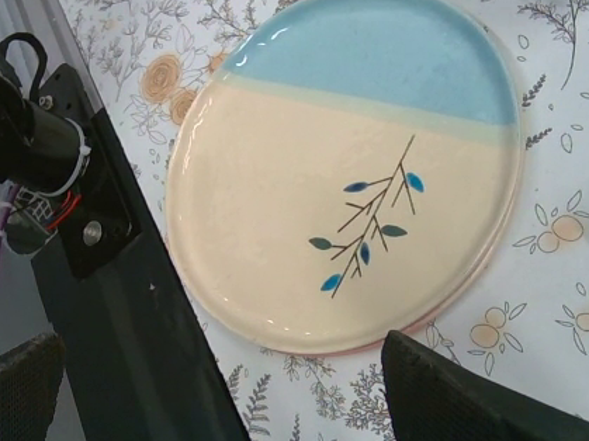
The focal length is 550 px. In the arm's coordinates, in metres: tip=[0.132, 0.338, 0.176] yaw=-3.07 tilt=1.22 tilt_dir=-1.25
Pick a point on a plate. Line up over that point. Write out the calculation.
Plate: at (345, 166)
Spot straight below the gripper: (404, 380)
Gap right in the picture ~ -0.016 m
Gap up in the picture ~ 0.113 m
Picture right, in the arm's axes = (cos(yaw), sin(yaw)) = (cos(-3.07), sin(-3.07)) = (-0.997, -0.072)
Picture up, in the arm's axes = (-sin(yaw), cos(yaw)) = (0.072, -0.997)
Move = gap right * picture right + gap up * picture up = -0.016 * (-0.997, -0.072) + 0.113 * (0.072, -0.997) = (0.024, -0.112) m
Target = tip + move = (0.132, 0.338) + (0.024, -0.112) = (0.156, 0.226) m
Distance to move = sqrt(0.024**2 + (-0.112)**2) = 0.115 m
Lined up to begin with (within 0.02 m)? 0.115 >= 0.02, so no
